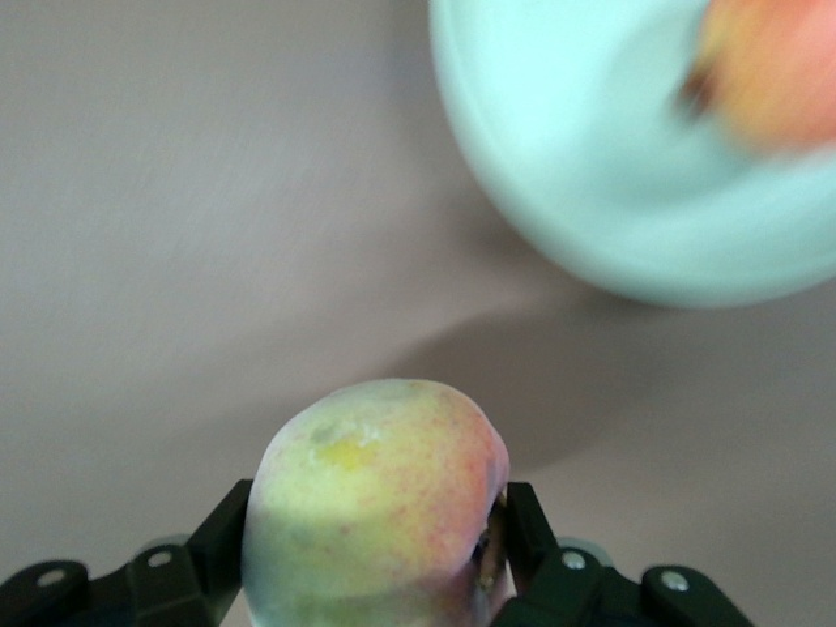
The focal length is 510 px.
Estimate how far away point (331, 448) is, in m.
0.13
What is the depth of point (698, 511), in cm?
25.4
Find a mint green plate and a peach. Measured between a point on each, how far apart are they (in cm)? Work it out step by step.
Mint green plate: pixel (631, 192), depth: about 21.6 cm
Peach: pixel (379, 486), depth: about 12.2 cm
Gap in the image plane: about 13.7 cm
Depth gap = 21.6 - 12.2 = 9.4 cm
Straight-line distance = sqrt(gap in the image plane^2 + depth gap^2) = sqrt(13.7^2 + 9.4^2) = 16.6 cm
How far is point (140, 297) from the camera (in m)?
0.23
